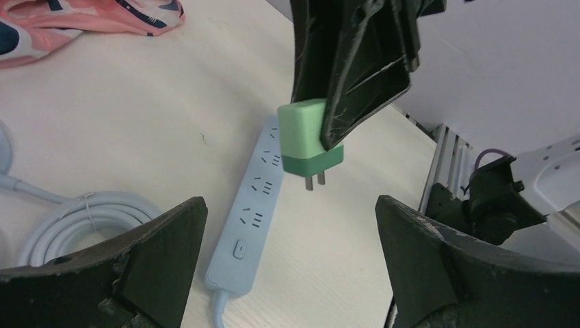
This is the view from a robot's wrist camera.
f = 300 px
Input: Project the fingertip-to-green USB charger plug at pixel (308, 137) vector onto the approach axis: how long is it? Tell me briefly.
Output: About 0.048 m along the axis.
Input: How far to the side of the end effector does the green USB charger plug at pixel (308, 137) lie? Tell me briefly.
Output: Probably 0.011 m right.
